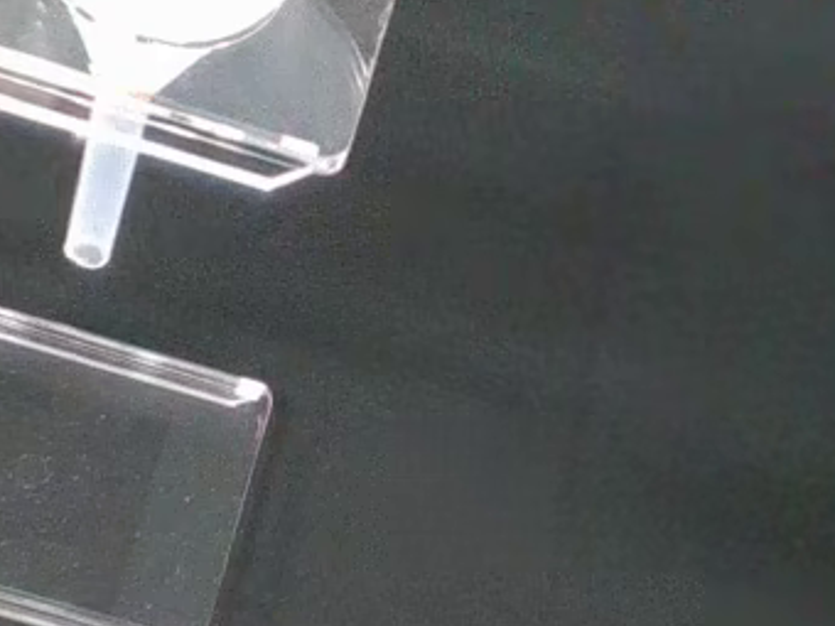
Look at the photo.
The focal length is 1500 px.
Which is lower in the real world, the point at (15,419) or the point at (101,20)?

point at (15,419)

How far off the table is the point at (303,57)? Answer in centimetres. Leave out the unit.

18.8

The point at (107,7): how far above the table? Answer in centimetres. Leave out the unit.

19.1

